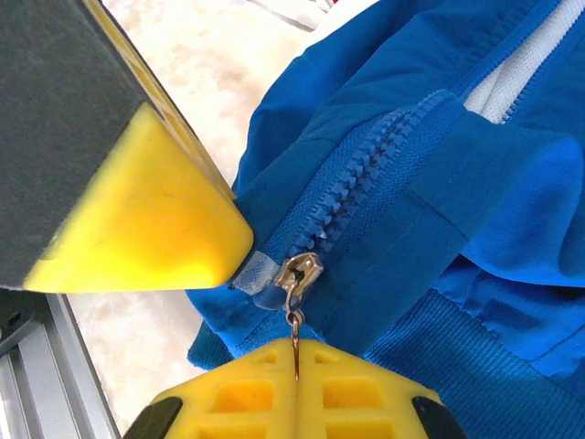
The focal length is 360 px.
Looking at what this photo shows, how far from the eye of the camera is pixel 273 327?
0.122 m

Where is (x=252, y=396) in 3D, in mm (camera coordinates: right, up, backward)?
(-8, -35, -72)

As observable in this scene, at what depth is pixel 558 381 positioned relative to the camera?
0.440ft

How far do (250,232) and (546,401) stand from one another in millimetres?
131

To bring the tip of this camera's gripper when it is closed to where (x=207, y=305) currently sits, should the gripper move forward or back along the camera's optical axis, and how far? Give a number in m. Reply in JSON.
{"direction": "forward", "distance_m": 0.028}

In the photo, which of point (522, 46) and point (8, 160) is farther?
point (522, 46)

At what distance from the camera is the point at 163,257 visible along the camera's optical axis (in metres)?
0.065

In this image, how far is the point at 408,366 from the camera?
15.4 cm

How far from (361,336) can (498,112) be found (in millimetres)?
163

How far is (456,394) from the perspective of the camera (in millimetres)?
143

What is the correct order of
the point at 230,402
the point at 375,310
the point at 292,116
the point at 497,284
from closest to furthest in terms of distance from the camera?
1. the point at 230,402
2. the point at 375,310
3. the point at 497,284
4. the point at 292,116

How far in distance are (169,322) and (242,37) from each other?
23.3cm

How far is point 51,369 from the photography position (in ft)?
0.746

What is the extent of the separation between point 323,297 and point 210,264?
0.049 m

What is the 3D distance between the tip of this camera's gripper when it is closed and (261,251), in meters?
0.030

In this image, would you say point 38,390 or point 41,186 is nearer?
point 41,186

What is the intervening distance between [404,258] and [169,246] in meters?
0.073

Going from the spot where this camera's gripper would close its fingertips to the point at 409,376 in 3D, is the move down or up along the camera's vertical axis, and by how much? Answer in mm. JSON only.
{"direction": "down", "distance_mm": 30}

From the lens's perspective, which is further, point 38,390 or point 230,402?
point 38,390

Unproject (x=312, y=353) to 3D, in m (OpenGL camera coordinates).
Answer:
(0.004, -0.030, -0.082)

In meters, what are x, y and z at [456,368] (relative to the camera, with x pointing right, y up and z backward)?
(0.068, -0.060, -0.147)

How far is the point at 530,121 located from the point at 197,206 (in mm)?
203

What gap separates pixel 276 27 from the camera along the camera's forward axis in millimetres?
293

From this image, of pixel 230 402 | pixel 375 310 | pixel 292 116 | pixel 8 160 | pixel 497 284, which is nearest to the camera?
pixel 8 160

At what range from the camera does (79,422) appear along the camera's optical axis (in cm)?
20.7

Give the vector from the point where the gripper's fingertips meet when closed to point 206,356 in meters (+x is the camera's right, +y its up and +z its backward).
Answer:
(-0.042, -0.028, -0.076)

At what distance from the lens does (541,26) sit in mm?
211
